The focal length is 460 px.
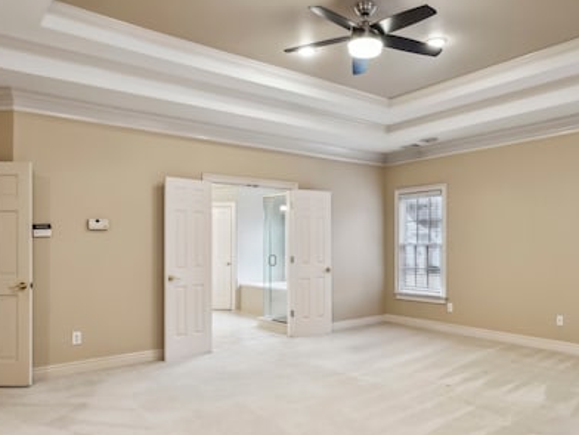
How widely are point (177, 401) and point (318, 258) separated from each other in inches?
126

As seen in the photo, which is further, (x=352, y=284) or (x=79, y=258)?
(x=352, y=284)

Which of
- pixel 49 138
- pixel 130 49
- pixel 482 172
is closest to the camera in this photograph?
pixel 130 49

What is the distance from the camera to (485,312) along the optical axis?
233 inches

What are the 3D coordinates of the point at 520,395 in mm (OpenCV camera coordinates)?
(1977, 1521, 3691)

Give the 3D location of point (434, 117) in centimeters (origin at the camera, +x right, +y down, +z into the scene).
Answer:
(182, -122, 570)

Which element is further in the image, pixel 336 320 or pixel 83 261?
pixel 336 320

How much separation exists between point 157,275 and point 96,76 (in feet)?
6.97

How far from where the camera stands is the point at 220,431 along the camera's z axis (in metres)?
3.19

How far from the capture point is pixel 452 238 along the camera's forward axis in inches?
253

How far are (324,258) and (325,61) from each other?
9.73ft

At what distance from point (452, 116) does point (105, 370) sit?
479 cm

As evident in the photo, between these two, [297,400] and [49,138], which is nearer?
[297,400]

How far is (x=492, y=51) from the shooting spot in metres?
4.19

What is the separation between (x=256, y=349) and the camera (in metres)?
5.62

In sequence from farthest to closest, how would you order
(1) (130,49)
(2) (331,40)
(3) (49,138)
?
(3) (49,138), (1) (130,49), (2) (331,40)

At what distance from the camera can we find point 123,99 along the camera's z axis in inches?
189

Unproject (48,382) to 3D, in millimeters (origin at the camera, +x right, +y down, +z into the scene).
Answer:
(-2237, 1553, 4476)

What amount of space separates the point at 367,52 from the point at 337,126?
8.23ft

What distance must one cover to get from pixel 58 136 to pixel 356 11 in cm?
313

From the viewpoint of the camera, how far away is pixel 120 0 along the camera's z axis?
11.6 ft

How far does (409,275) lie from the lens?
715 centimetres

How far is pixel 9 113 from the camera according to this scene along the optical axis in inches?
183
